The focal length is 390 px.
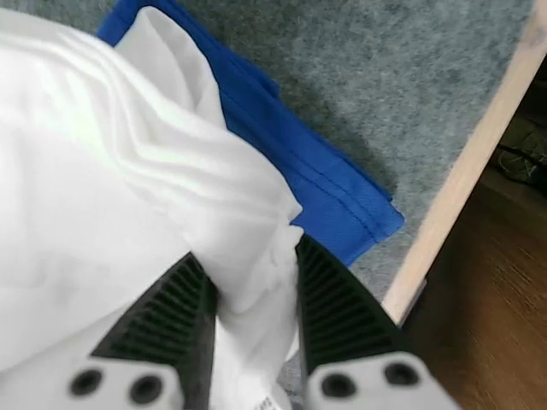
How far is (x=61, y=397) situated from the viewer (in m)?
0.070

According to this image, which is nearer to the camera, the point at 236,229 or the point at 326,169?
the point at 236,229

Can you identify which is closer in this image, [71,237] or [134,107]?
[134,107]

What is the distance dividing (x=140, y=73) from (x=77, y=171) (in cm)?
6.1

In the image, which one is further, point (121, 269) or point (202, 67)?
point (121, 269)

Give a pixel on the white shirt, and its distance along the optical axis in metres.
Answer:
[103, 171], 0.171 metres

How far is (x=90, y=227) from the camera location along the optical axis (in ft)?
0.607

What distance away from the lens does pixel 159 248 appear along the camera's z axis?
0.175 meters

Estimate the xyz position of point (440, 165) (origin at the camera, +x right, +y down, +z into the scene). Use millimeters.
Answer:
(87, -17, 196)

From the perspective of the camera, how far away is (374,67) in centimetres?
18.4

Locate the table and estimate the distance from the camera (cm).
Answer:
(376, 69), 18.5 cm

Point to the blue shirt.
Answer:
(316, 183)

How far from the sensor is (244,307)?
13.1 cm

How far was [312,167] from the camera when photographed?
184 millimetres

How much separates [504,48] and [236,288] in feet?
0.530

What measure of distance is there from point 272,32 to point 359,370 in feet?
0.507

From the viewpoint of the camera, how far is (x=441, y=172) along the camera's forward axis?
0.644ft

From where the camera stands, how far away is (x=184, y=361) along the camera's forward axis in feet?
0.273

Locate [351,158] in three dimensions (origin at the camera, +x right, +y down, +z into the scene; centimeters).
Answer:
(4.3, -2.1, 19.7)

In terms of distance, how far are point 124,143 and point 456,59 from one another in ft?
0.498
